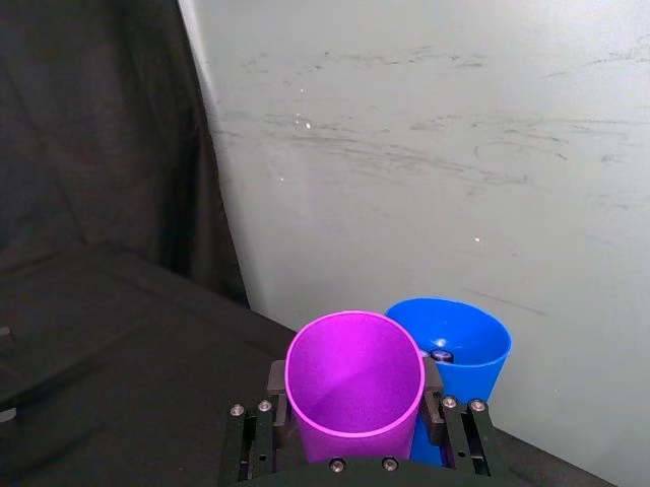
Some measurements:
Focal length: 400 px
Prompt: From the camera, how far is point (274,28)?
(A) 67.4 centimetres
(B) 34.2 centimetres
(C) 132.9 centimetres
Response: A

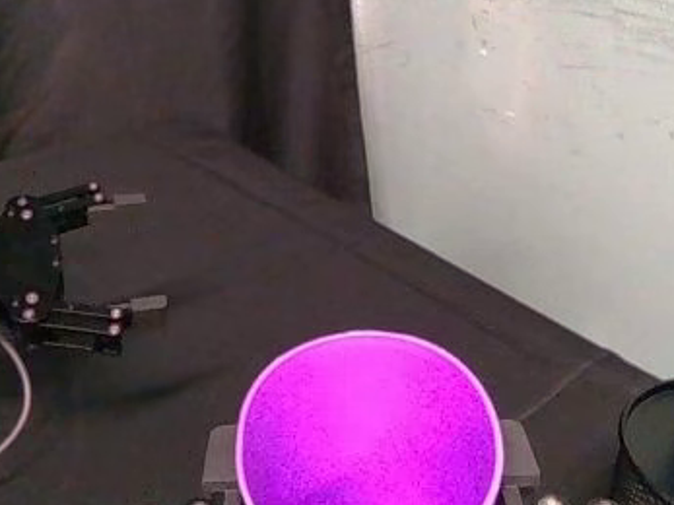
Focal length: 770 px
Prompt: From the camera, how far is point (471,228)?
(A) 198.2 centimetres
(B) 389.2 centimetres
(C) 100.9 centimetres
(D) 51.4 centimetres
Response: C

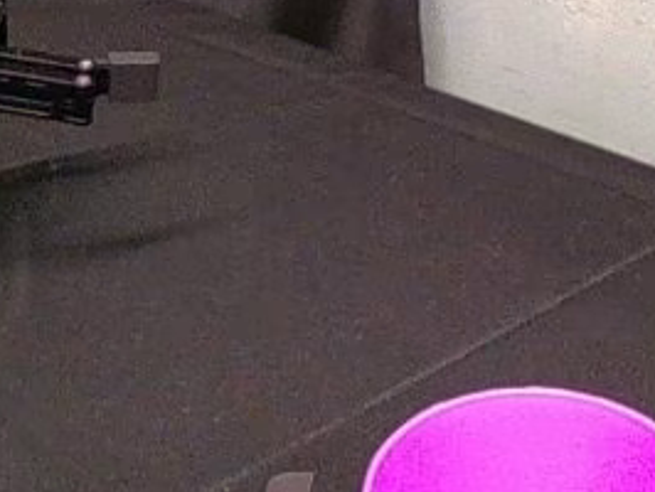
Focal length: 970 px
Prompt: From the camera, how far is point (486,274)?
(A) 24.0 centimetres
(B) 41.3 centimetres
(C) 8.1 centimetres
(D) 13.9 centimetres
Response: B

